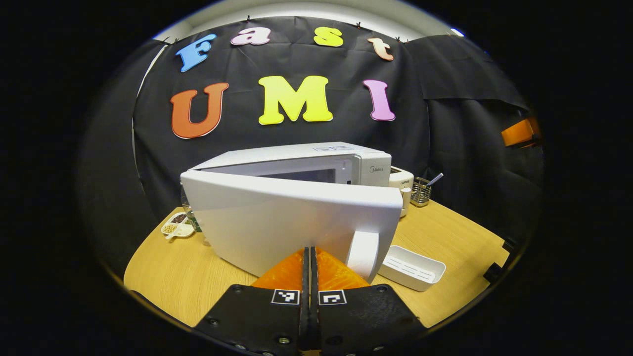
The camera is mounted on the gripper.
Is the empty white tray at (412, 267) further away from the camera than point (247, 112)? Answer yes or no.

no

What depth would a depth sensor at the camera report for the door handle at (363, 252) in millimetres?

106

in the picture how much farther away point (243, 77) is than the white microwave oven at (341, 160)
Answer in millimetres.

243

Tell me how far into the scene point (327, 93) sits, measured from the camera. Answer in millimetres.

684

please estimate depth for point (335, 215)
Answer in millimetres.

126

